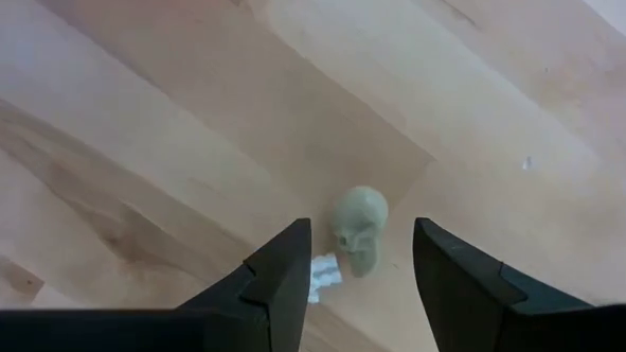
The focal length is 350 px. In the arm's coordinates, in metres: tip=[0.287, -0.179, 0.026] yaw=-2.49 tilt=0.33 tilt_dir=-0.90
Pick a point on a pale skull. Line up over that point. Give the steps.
Pale skull: at (360, 212)
Spot straight below the gripper: (363, 224)
Gap right in the image ≈ -0.001 m
Gap up in the image ≈ 0.005 m
Image right, in the arm's axes = (cos(yaw), sin(yaw)) = (cos(-2.49), sin(-2.49)) = (-0.795, -0.606)
Image up, in the arm's axes = (-sin(yaw), cos(yaw)) = (0.606, -0.795)
Move = gap right · image right + gap up · image up = -0.001 · (-0.795, -0.606) + 0.005 · (0.606, -0.795) = (0.004, -0.003) m
Goal = tip + move = (0.287, -0.179) + (0.004, -0.003) = (0.291, -0.182) m
Length of the move = √(0.004² + (-0.003)²) = 0.005 m
Lined up before moving (within 0.02 m)? 0.005 < 0.02, so yes
